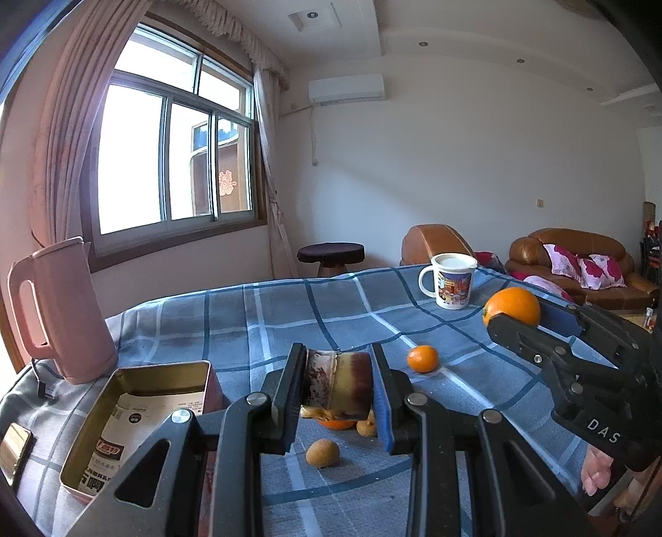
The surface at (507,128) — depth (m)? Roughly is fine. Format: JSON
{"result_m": 1.88}

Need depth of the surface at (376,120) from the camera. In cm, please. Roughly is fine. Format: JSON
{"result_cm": 221}

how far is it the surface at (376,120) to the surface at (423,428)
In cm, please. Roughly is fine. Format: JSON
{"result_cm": 280}

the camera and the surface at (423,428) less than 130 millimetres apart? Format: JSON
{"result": true}

